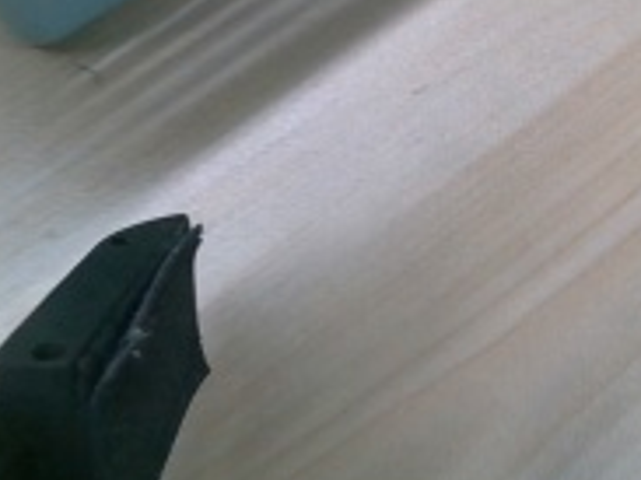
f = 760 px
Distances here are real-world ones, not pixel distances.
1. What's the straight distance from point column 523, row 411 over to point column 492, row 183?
About 4.1 cm, straight-line.
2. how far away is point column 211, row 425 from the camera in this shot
The depth is 12.6 cm.
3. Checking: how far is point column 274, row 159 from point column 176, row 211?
It comes to 1.9 cm.
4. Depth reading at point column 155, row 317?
I'd say 8.4 cm.
